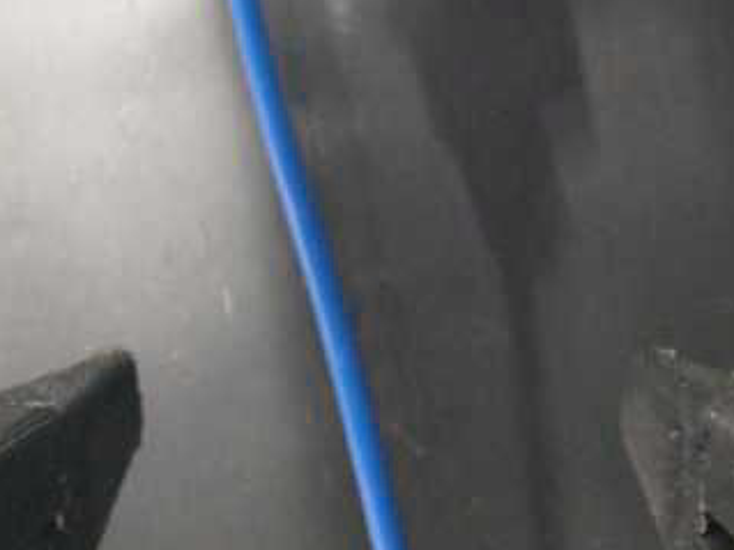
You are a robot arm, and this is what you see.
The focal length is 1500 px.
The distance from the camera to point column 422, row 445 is 24.5 cm.
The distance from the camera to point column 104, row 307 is 26.3 cm.
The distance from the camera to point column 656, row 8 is 25.5 cm.
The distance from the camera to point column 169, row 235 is 26.3 cm.
